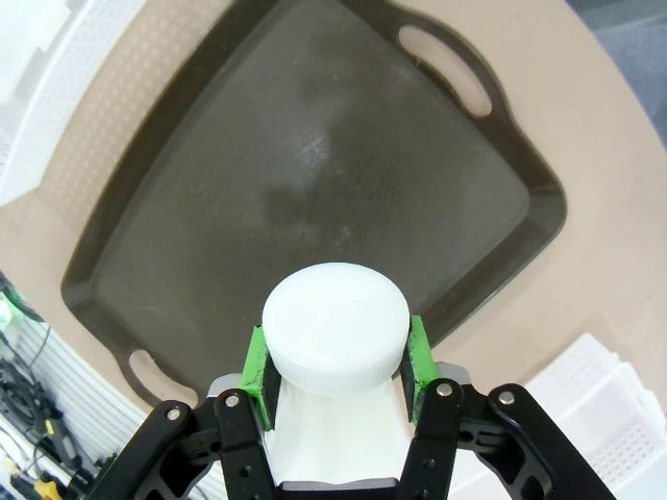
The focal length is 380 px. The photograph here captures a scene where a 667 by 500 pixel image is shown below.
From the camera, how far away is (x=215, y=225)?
11.65 inches

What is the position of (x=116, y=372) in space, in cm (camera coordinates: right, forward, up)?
(-25.2, 37.3, -13.1)

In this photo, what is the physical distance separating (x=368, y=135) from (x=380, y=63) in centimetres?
5.5

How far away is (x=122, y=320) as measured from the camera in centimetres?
34.0

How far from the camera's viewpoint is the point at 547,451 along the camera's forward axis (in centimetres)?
7.1

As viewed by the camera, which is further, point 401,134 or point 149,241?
point 149,241

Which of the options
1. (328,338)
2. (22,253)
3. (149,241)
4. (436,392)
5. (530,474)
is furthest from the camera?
(22,253)

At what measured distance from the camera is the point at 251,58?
24.8 cm

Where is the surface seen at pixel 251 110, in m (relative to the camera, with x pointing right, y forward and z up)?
(-0.062, 0.262, 0.109)

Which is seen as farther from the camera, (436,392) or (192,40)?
(192,40)

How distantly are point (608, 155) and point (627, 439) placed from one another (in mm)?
348

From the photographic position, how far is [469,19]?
0.229 metres

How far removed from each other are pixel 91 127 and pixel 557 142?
1.296 ft

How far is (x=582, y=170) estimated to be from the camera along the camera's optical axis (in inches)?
10.25

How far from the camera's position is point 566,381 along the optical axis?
28.8 centimetres

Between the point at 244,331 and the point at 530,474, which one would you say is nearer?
the point at 530,474

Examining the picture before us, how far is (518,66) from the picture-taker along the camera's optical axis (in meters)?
0.238

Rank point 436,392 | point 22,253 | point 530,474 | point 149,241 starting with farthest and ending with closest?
point 22,253
point 149,241
point 436,392
point 530,474

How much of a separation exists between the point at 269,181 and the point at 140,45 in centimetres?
16.5

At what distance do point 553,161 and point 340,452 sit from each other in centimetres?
26.4

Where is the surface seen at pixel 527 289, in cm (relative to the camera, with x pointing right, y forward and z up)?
(16.7, 30.1, -2.6)

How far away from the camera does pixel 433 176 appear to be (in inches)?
10.66

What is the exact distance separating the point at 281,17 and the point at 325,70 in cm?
5.4
